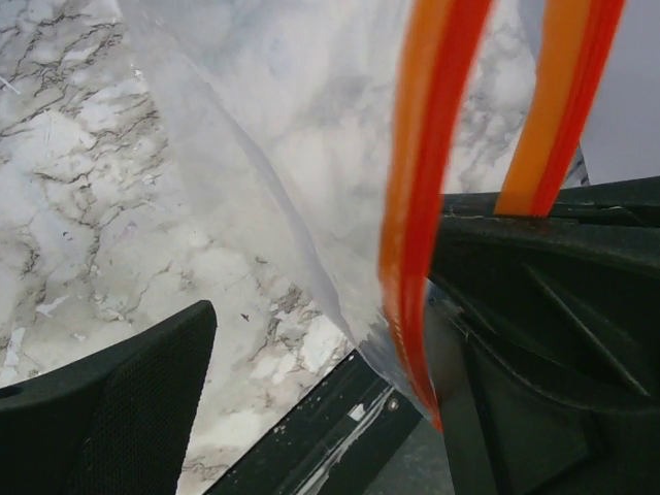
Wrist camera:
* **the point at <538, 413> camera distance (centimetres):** 6.7
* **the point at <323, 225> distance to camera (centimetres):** 39.2
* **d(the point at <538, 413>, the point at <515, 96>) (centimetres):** 58.7
